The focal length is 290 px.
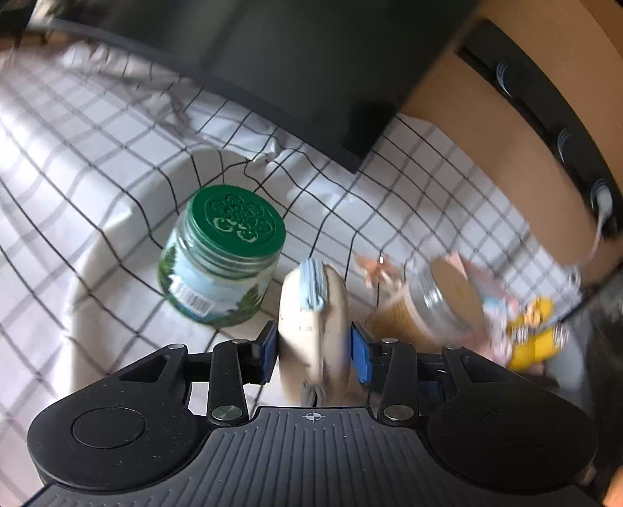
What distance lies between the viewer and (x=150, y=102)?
0.30 meters

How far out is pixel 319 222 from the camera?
360 millimetres

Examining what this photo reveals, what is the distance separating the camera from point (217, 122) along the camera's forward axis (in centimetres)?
34.9

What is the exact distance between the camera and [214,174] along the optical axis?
0.922 feet

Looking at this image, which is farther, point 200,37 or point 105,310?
point 200,37

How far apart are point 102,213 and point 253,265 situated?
0.14 m

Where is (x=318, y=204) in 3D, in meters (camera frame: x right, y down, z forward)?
(0.008, -0.071, 0.365)

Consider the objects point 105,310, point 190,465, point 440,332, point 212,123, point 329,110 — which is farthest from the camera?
point 212,123

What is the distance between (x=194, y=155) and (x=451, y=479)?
289 millimetres

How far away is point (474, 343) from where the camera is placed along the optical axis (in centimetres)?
27.8

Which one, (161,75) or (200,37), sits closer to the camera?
(200,37)

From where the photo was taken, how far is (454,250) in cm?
42.1

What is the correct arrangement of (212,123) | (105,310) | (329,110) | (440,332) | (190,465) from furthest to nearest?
(212,123), (329,110), (440,332), (105,310), (190,465)

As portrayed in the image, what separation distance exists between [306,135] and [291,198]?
86 millimetres

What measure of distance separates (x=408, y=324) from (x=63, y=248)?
0.938 feet

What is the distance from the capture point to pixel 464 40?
279 mm

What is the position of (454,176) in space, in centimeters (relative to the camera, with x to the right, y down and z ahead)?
(22.0, -12.9, 39.7)

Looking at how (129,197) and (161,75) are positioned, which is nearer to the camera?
(129,197)

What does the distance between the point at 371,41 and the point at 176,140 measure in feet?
0.70

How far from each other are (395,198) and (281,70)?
22.5 centimetres

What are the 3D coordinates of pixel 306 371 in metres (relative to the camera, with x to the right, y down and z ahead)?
(-0.002, 0.046, 0.115)

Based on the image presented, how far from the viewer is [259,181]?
0.34 m

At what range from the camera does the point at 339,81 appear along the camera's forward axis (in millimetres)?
252
